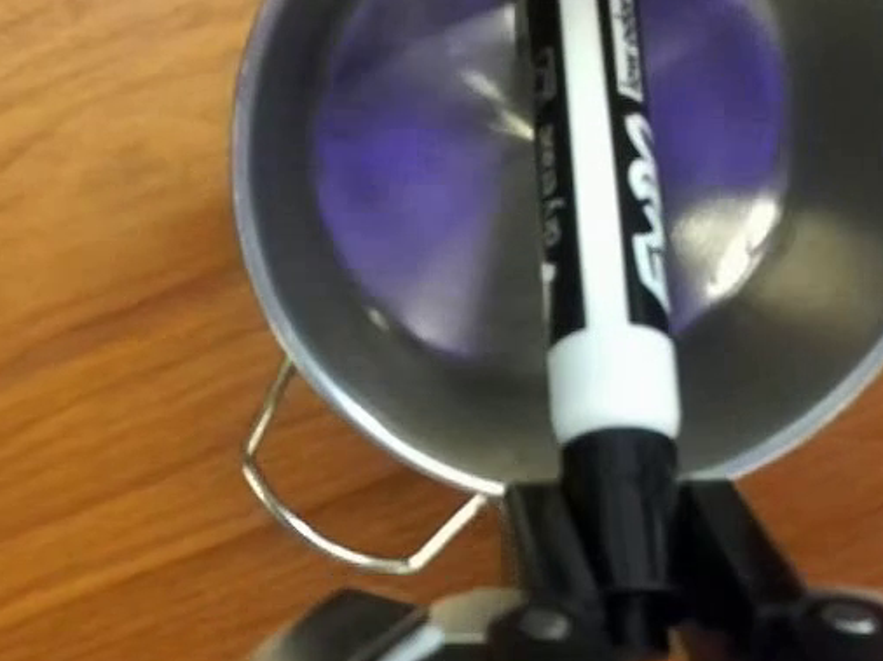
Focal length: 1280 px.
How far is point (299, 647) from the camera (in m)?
0.122
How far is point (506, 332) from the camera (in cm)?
23.0
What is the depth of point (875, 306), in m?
0.191
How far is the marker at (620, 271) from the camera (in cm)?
17.8
